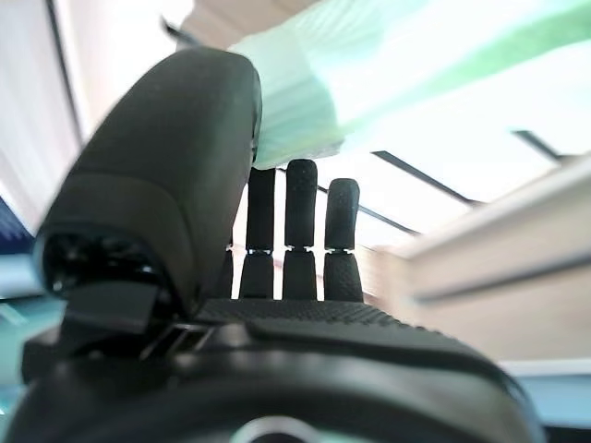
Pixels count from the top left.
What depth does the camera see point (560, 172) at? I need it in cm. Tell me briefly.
The depth is 22.0 centimeters.
